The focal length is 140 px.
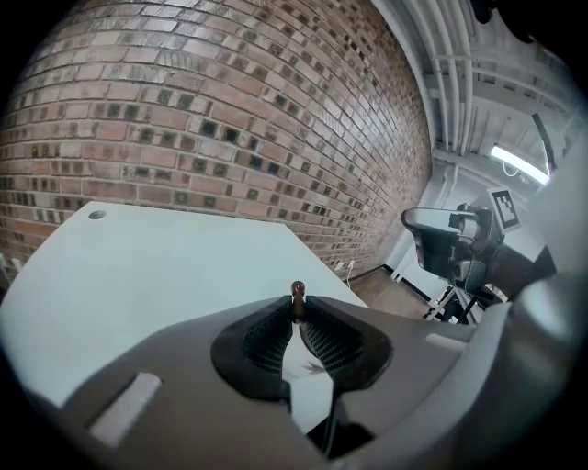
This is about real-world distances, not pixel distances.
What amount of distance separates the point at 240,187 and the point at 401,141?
1353 millimetres

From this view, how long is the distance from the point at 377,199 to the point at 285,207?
906mm

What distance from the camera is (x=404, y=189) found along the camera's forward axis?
1411 mm

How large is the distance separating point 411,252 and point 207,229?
315.1 cm

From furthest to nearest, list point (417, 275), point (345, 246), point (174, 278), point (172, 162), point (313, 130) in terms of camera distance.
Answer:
point (417, 275) > point (345, 246) > point (313, 130) > point (172, 162) > point (174, 278)

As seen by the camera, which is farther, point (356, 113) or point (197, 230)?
point (356, 113)

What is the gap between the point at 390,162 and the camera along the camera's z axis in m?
0.951

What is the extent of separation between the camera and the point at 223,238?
38.4 centimetres

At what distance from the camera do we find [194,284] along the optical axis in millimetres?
218

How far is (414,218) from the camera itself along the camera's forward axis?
154mm

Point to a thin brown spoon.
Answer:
[299, 292]

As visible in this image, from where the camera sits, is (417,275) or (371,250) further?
(417,275)

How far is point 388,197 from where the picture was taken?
3.988ft

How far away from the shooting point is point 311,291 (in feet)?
1.086

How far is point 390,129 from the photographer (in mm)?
747

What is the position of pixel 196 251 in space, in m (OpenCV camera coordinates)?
(-0.234, 0.051, 0.289)

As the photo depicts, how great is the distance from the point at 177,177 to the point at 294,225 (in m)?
0.545

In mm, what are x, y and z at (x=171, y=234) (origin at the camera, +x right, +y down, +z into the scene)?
(-323, 10, 294)
